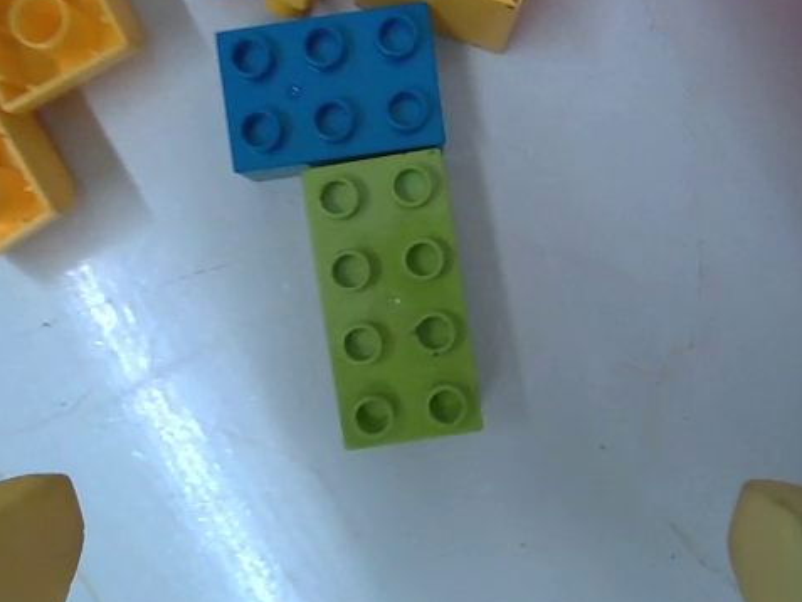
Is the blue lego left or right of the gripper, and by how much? left: 2 centimeters
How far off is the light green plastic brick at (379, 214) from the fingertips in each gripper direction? left: 1 centimeter, up: 2 centimeters and forward: 7 centimeters
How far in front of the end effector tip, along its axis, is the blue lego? 8 centimeters
